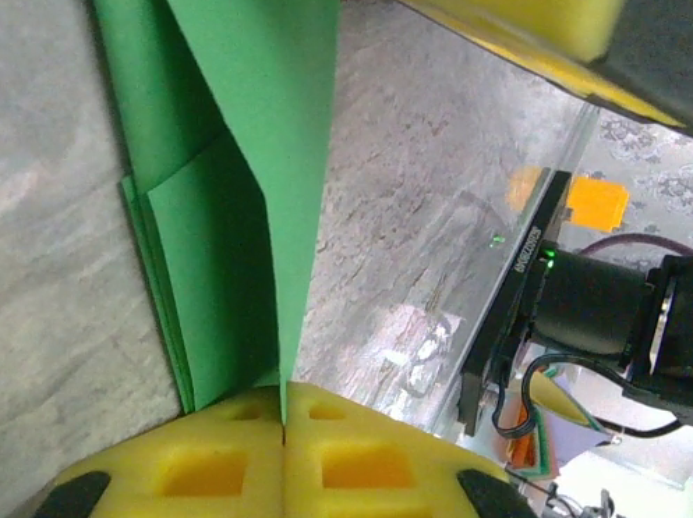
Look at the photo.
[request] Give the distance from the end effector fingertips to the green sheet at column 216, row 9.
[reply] about 67 mm
